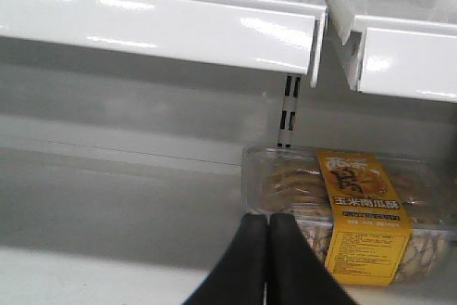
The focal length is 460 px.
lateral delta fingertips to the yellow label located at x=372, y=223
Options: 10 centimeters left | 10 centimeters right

10 centimeters right

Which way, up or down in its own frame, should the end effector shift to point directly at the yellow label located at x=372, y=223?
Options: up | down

down

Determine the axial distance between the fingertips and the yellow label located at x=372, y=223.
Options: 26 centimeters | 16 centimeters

26 centimeters

